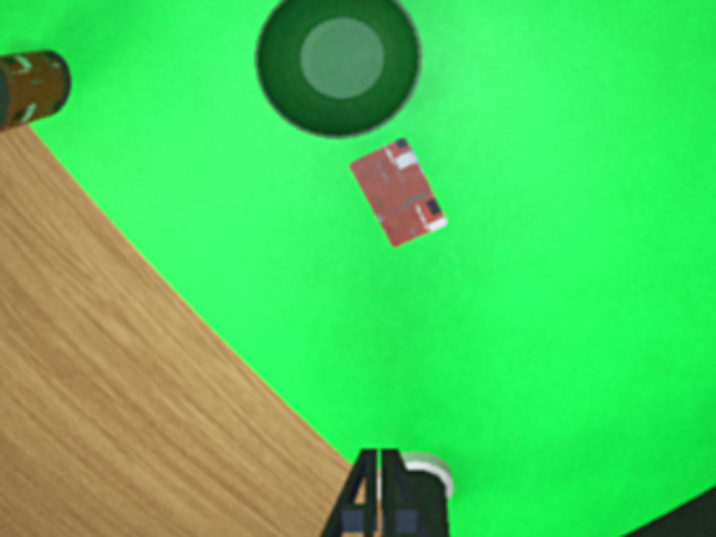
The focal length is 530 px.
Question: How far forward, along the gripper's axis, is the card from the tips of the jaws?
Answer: 12.6in.

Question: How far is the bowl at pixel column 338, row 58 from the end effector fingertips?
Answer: 13.3in.

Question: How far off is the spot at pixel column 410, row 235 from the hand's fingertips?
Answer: 12.8in.

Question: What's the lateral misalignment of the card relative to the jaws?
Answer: Right: 0.6in.

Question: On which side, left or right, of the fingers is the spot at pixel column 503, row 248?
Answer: Right.

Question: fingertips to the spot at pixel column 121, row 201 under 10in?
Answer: No.

